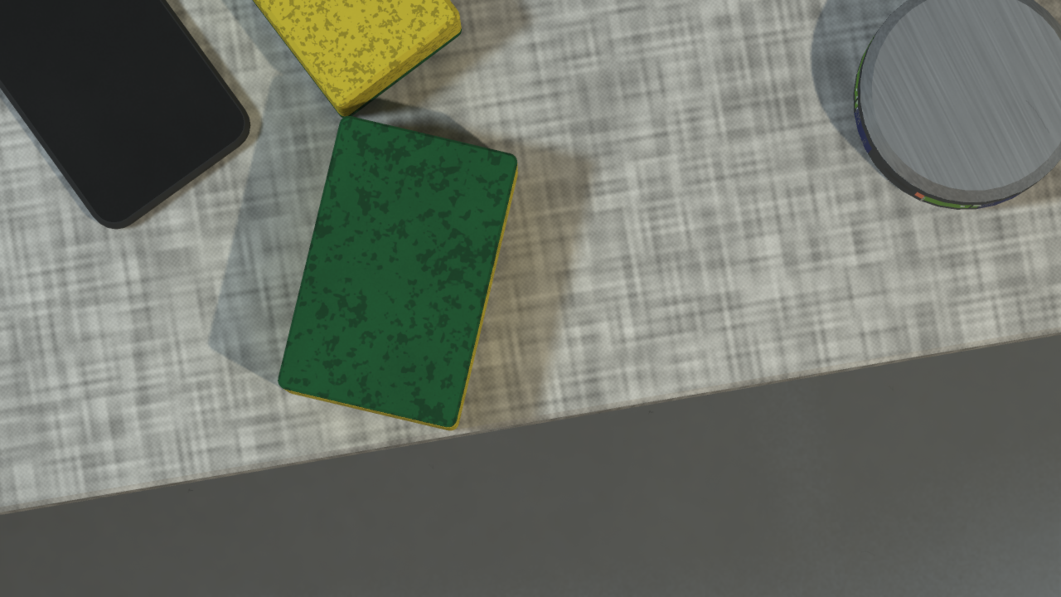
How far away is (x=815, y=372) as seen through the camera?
1.264m

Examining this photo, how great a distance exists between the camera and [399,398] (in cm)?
122.2

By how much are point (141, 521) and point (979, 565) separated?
0.559m

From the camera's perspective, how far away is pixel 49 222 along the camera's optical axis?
1.267m

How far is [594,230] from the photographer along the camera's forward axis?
126.7cm

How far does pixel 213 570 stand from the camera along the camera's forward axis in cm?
217.1

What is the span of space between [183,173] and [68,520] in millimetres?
950

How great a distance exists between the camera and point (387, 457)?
2177 mm

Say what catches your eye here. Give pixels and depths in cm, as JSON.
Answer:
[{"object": "can", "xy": [962, 99], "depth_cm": 123.5}]

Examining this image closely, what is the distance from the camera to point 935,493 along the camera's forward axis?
217.4 centimetres

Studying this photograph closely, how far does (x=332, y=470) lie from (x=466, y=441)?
0.091 m

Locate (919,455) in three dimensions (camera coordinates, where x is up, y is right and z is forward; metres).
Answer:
(-0.105, 0.260, 2.176)

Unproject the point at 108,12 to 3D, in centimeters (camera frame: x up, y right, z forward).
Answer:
(11.1, -16.4, 126.5)

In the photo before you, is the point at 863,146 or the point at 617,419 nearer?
the point at 863,146

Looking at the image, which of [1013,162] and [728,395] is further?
[728,395]

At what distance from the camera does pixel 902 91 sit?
48.64 inches

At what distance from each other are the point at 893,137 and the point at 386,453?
0.985 metres

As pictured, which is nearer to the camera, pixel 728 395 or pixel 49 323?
pixel 49 323
